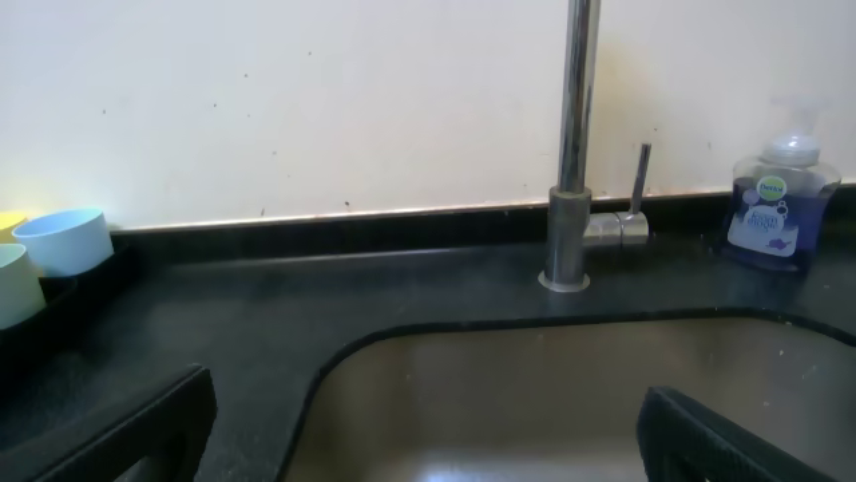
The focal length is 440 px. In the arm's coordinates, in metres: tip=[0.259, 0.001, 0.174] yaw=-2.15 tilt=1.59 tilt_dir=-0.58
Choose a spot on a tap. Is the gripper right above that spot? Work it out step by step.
Tap: pixel (577, 147)
Spot straight below the gripper: below the image
Gap right in the image ≈ 0.118 m
Gap up in the image ≈ 0.297 m
Image right, in the arm's axes = (cos(yaw), sin(yaw)) = (cos(-2.15), sin(-2.15)) = (-0.547, -0.837)
Image up, in the arm's axes = (-sin(yaw), cos(yaw)) = (0.837, -0.547)
Move = gap right · image right + gap up · image up = 0.118 · (-0.547, -0.837) + 0.297 · (0.837, -0.547) = (0.184, -0.261) m
Goal = tip + move = (0.259, 0.001) + (0.184, -0.261) = (0.443, -0.260) m
Length of the move = √(0.184² + (-0.261)²) = 0.319 m
Lined up (within 0.02 m)? 0.319 ≥ 0.02, so no
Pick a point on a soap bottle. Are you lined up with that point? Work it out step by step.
Soap bottle: pixel (781, 201)
Spot straight below the gripper: below the image
Gap right in the image ≈ 0.308 m
Gap up in the image ≈ 0.306 m
Image right, in the arm's axes = (cos(yaw), sin(yaw)) = (cos(-2.15), sin(-2.15)) = (-0.547, -0.837)
Image up, in the arm's axes = (-sin(yaw), cos(yaw)) = (0.837, -0.547)
Move = gap right · image right + gap up · image up = 0.308 · (-0.547, -0.837) + 0.306 · (0.837, -0.547) = (0.088, -0.425) m
Goal = tip + move = (0.259, 0.001) + (0.088, -0.425) = (0.347, -0.424) m
Length of the move = √(0.088² + (-0.425)²) = 0.434 m
Lined up (within 0.02 m)? 0.434 ≥ 0.02, so no
